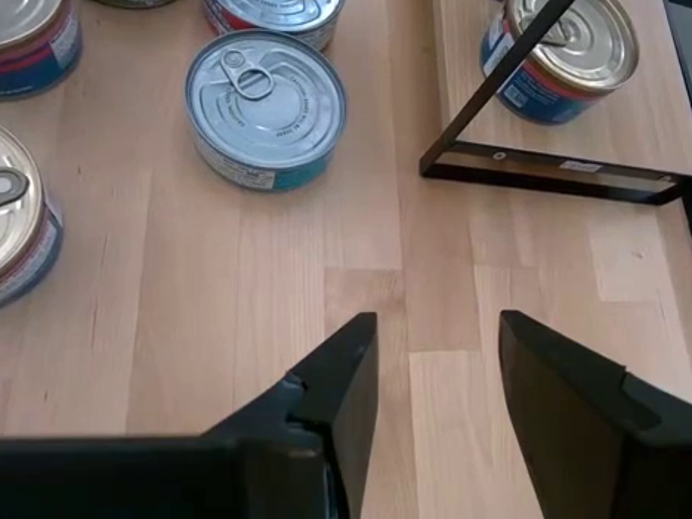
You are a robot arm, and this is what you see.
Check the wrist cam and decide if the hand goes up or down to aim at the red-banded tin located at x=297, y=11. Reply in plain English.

In the camera picture, the vertical way to aim at the red-banded tin located at x=297, y=11 is up.

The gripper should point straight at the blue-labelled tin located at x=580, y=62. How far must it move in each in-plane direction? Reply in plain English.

To center the blue-labelled tin located at x=580, y=62 on the tool axis, the gripper moves 3.7 inches to the right and 2.4 inches up.

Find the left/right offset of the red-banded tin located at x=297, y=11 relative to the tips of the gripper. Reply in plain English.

The left/right gap between the gripper fingers and the red-banded tin located at x=297, y=11 measures 2.7 inches to the left.

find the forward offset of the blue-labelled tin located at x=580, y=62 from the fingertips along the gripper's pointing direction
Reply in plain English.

Counting only the direction the gripper points, the blue-labelled tin located at x=580, y=62 is ahead of the jaw tips by 7.5 inches.

